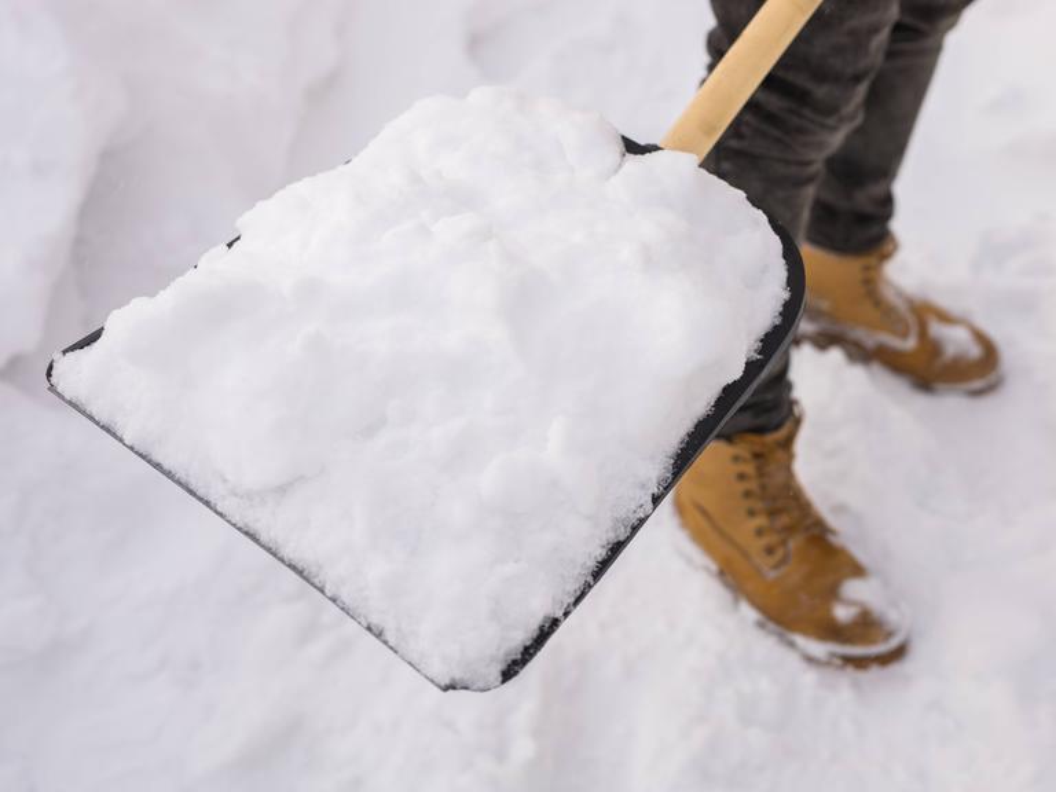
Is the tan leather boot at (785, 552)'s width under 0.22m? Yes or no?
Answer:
Yes
